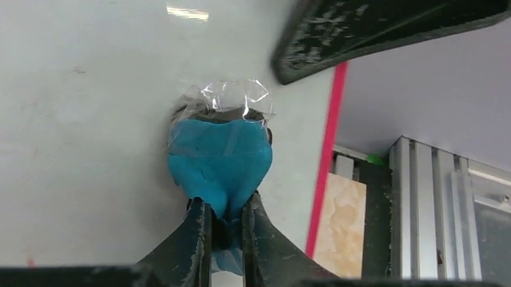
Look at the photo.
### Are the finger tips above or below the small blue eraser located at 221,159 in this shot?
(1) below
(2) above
(1) below

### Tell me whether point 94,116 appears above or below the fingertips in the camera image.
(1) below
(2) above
(2) above

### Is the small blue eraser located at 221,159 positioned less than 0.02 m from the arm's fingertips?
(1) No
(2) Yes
(1) No

